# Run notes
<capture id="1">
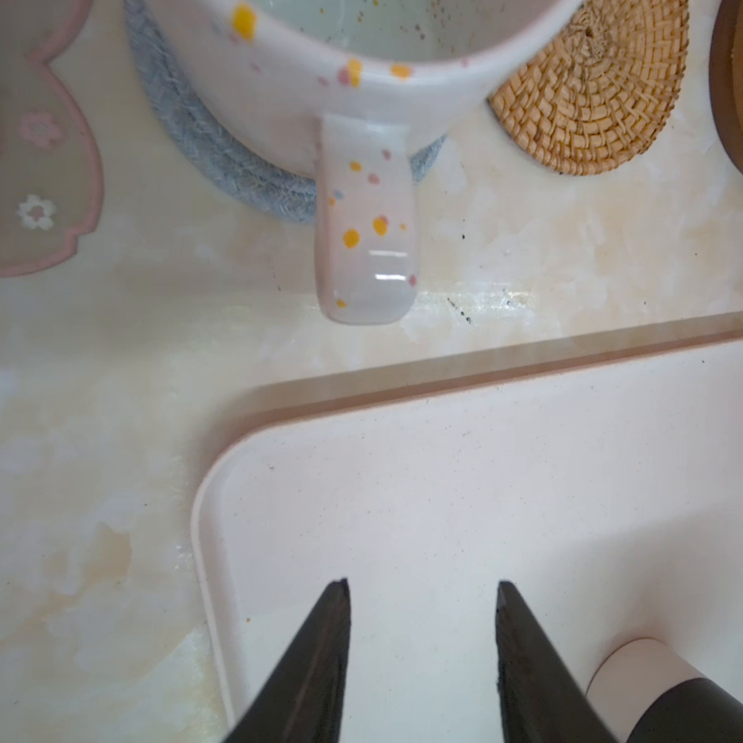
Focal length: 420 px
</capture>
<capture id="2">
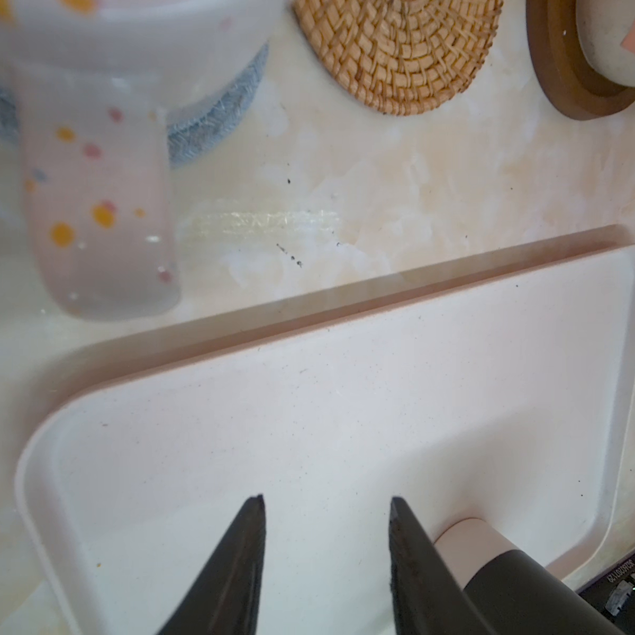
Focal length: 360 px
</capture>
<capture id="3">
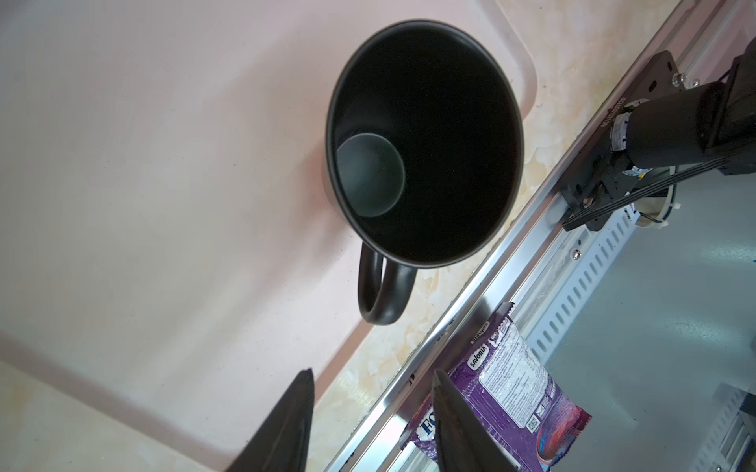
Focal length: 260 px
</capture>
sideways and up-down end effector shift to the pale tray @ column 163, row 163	Left by 13 cm; up by 5 cm.
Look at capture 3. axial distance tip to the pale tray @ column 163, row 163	10 cm.
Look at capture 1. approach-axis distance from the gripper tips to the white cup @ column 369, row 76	1 cm.
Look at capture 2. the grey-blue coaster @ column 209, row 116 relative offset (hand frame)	Left by 4 cm; up by 9 cm; forward by 8 cm.
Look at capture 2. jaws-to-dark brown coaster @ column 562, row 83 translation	Right by 12 cm; up by 10 cm; forward by 15 cm.
